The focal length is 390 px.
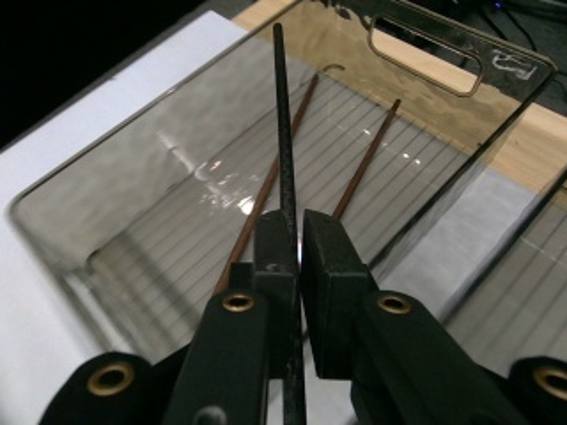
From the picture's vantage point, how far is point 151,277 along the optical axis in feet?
0.80

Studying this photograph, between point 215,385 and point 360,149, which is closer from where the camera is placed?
point 215,385

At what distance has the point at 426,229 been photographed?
9.18 inches

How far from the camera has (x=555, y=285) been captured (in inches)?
9.05

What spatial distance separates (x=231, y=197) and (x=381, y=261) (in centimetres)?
13.3

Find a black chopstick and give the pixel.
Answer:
(286, 167)

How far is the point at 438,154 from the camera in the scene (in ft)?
0.92

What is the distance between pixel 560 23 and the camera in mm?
1294

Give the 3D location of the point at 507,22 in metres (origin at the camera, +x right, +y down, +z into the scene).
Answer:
(0.739, -0.631, 1.325)

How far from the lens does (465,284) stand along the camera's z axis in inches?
9.16

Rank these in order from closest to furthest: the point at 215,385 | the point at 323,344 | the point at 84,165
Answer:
the point at 215,385 → the point at 323,344 → the point at 84,165

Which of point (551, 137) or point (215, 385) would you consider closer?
point (215, 385)

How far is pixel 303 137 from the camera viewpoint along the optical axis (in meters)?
0.29

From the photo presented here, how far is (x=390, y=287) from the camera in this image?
9.21 inches

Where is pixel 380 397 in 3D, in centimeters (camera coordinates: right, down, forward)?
(1.5, 2.9, 6.1)

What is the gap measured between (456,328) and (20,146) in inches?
13.89

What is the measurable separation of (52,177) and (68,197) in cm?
1.8

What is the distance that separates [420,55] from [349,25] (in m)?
0.06
